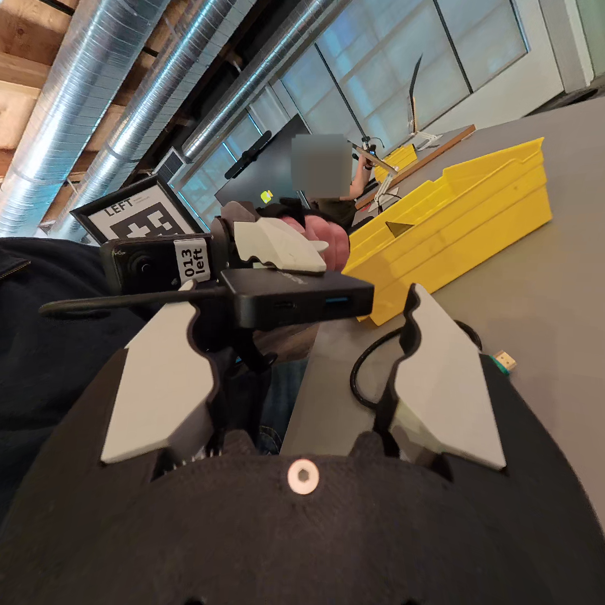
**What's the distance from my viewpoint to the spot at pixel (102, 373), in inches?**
2.9 inches

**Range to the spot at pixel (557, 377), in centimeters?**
18.4 centimeters

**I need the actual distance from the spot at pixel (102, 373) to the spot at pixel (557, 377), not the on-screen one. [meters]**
0.270 meters

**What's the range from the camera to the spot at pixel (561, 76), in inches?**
138.8 inches

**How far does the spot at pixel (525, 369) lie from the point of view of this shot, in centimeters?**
20.2 centimeters

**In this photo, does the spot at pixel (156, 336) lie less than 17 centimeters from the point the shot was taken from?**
Yes

